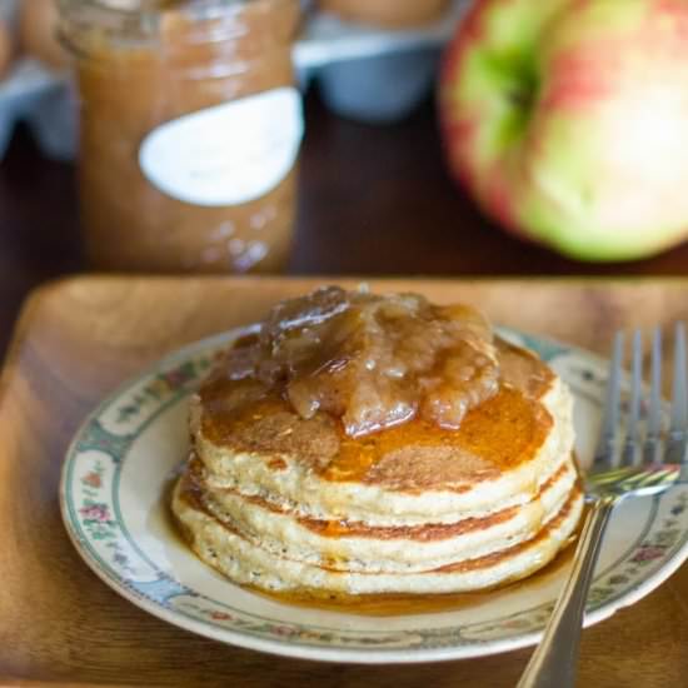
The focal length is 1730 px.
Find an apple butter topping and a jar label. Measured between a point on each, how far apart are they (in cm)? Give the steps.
Apple butter topping: at (363, 360), depth: about 44.7 cm
Jar label: at (227, 149), depth: about 58.8 cm
Offset across the image: about 8.3 cm
Depth offset = 58.8 - 44.7 = 14.1 cm
Total distance = sqrt(offset across the image^2 + depth offset^2) = sqrt(8.3^2 + 14.1^2) = 16.4 cm
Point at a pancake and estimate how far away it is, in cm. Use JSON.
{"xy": [382, 473], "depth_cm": 43.3}
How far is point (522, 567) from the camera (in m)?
0.446
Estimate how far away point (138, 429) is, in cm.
50.2
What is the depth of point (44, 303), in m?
0.575
